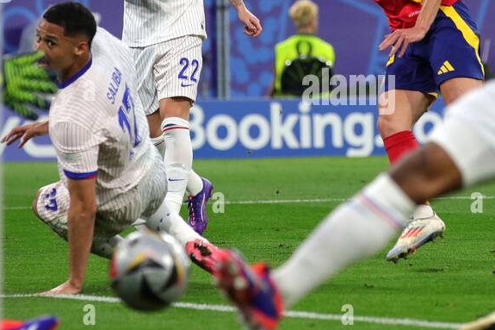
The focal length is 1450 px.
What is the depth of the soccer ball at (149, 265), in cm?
513.7
